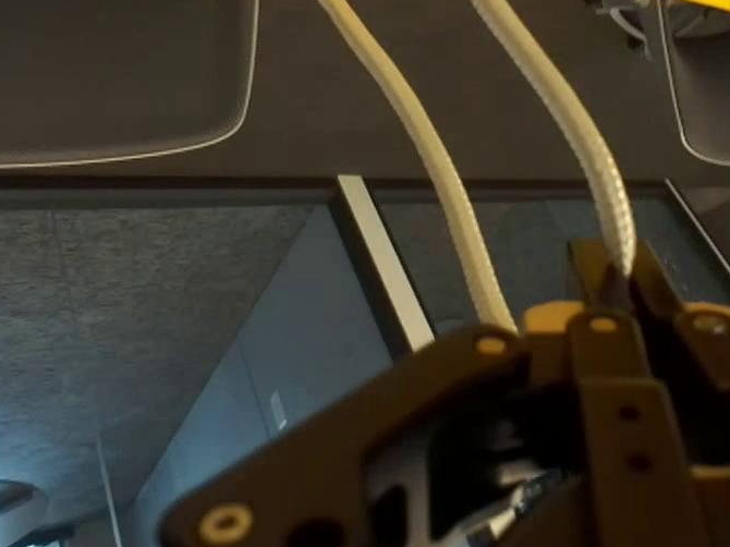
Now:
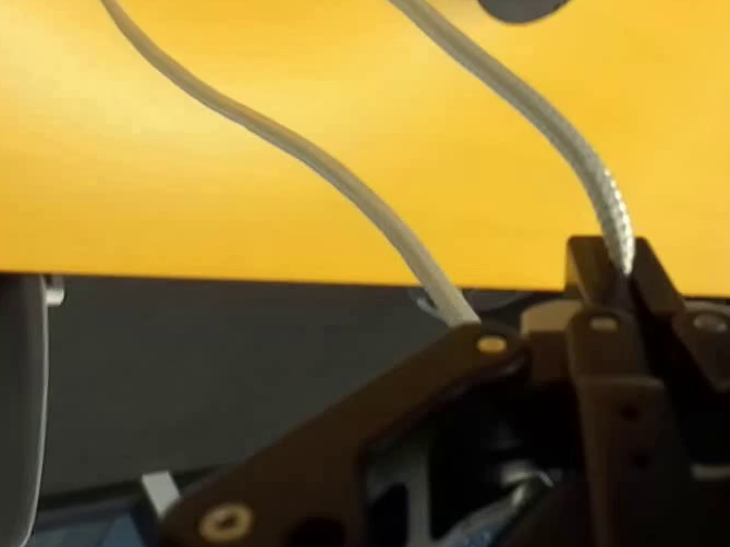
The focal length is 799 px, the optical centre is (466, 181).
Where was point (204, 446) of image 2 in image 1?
[391, 159]
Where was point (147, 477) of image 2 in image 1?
[342, 177]
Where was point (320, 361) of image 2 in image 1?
[504, 97]
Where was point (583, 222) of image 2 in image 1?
out of view
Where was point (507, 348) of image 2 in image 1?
on the gripper
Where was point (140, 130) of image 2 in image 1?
out of view
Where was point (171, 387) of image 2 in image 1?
[366, 98]
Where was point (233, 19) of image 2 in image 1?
out of view
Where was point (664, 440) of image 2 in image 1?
on the gripper
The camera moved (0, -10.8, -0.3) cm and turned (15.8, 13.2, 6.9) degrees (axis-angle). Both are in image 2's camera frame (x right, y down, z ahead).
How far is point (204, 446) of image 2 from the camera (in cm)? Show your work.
Same point in image 1: (391, 159)
Lens distortion: small
Without the rotation = (391, 159) rotated by (-15.8, -13.2, -6.9) degrees = (203, 411)
Disparity in y = 411 - 446 = -35 px
Pixels from centre = 411 - 181 = 230 px
Depth = (focal length × move down - pixels from centre × move ahead) / disparity = (799 × (-10.8) - 230 × (-0.3)) / (-35) = (-8629.2 - (-69)) / (-35) = -8560.2 / (-35) = 244.6 cm
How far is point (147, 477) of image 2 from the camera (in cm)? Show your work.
Same point in image 1: (342, 177)
Lens distortion: small
Without the rotation = (342, 177) rotated by (-15.8, -13.2, -6.9) degrees = (147, 440)
Disparity in y = 440 - 477 = -37 px
Pixels from centre = 440 - 181 = 259 px
Depth = (focal length × move down - pixels from centre × move ahead) / disparity = (799 × (-10.8) - 259 × (-0.3)) / (-37) = (-8629.2 - (-77.7)) / (-37) = -8551.5 / (-37) = 231.1 cm
